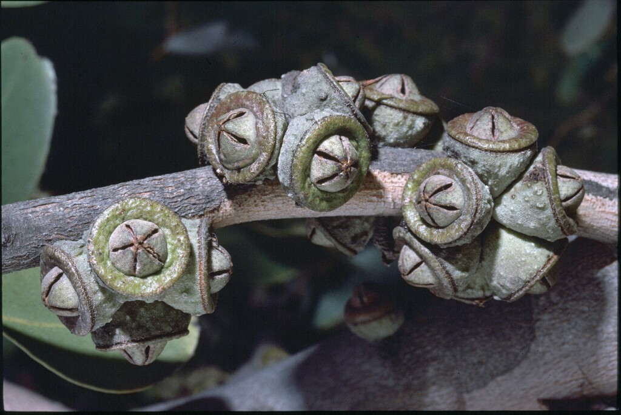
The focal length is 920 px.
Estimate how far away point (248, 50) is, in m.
0.238
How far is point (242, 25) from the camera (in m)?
0.237
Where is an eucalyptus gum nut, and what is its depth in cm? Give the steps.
Location: (147, 215)
Edges: (88, 231), (187, 263)
Span in the image = √((187 − 88)² + (263 − 231)²) = 104 px
Real span ≈ 1.8 cm
Depth = focal length × real span / span in the image = 920 × 1.8 / 104 = 15.9 cm
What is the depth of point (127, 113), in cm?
23.7
